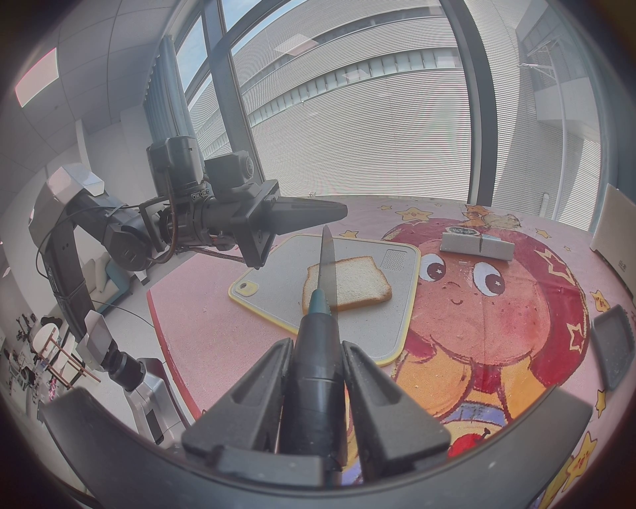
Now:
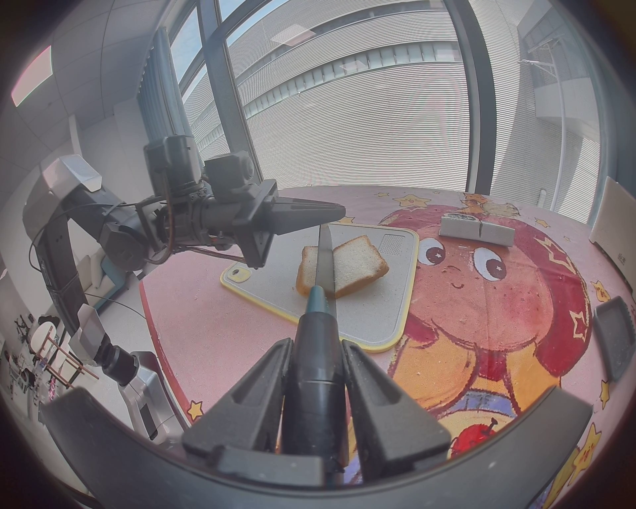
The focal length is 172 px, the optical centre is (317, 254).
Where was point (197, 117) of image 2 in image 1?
[203, 125]
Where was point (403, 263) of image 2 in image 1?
[405, 280]
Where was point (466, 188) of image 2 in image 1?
[468, 196]
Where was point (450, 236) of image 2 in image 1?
[451, 252]
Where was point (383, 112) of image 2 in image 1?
[386, 121]
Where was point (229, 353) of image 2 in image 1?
[239, 365]
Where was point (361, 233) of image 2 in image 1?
[366, 252]
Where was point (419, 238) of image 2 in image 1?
[421, 253]
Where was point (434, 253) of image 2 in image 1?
[434, 268]
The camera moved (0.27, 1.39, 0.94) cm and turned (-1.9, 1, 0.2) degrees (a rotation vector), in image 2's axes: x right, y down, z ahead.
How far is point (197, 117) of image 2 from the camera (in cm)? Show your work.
Same point in image 1: (203, 125)
Lens distortion: too large to triangulate
Estimated depth ≈ 124.5 cm
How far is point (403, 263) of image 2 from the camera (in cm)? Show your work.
Same point in image 1: (405, 280)
Lens distortion: too large to triangulate
Estimated depth ≈ 19.5 cm
